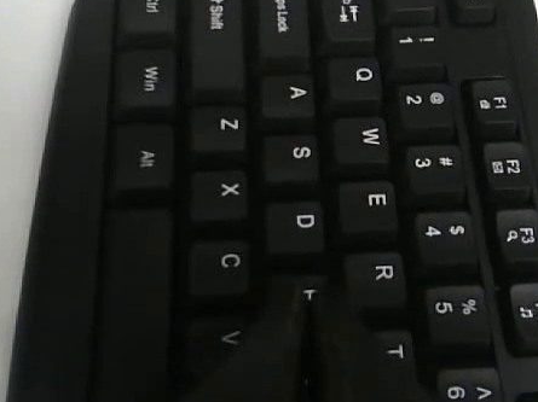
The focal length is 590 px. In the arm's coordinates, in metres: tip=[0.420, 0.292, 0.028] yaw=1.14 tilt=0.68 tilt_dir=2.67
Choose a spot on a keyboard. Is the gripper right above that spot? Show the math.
Keyboard: pixel (301, 150)
Spot straight below the gripper: (301, 364)
Error right in the picture ≈ -0.001 m
Error up in the picture ≈ 0.055 m
Picture right, in the arm's axes = (cos(yaw), sin(yaw)) = (cos(1.14), sin(1.14)) = (0.418, 0.909)
Picture up, in the arm's axes = (-sin(yaw), cos(yaw)) = (-0.909, 0.418)
Move = error right × picture right + error up × picture up = -0.001 × (0.418, 0.909) + 0.055 × (-0.909, 0.418) = (-0.050, 0.022) m
New position = tip + move = (0.420, 0.292) + (-0.050, 0.022) = (0.370, 0.314) m
Length of the move = √((-0.050)² + 0.022²) = 0.055 m
Lined up (within 0.02 m)? 0.055 ≥ 0.02, so no
